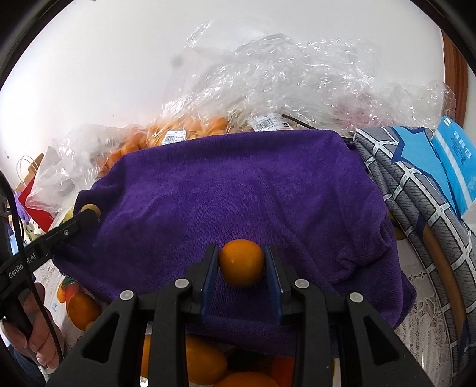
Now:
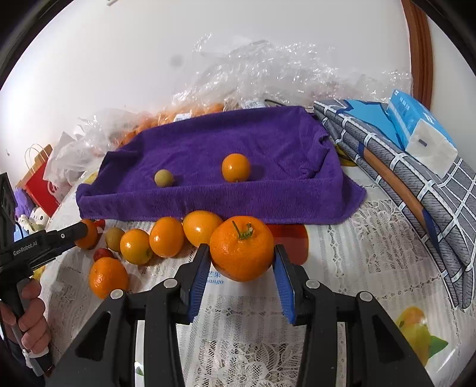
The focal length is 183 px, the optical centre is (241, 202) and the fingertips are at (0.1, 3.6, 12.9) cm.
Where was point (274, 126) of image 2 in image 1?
[297, 161]
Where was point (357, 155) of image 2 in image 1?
[411, 227]
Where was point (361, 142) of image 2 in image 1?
[425, 217]
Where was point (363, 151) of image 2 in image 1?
[423, 229]
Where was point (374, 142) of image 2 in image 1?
[443, 225]
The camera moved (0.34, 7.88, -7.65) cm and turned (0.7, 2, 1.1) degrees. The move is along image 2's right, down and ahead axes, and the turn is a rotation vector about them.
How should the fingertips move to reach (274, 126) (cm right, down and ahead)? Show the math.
Match in image 1: (297, 161)
Lens distortion: too large to triangulate
Estimated depth ≈ 28.1 cm
Right of the camera ≈ 5.3 cm
Down from the camera ≈ -12.4 cm
Offset = (right, down, depth) - fingertips = (5.3, -12.4, 28.1) - (0.1, 3.6, 12.9) = (5.2, -16.0, 15.2) cm
Is that point where the fingertips would close? no
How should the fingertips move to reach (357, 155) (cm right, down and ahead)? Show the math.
Match in image 1: (411, 227)
Lens distortion: too large to triangulate
Estimated depth ≈ 19.0 cm
Right of the camera ≈ 14.4 cm
Down from the camera ≈ -5.8 cm
Offset = (right, down, depth) - fingertips = (14.4, -5.8, 19.0) - (0.1, 3.6, 12.9) = (14.3, -9.4, 6.1) cm
Is that point where the fingertips would close? no
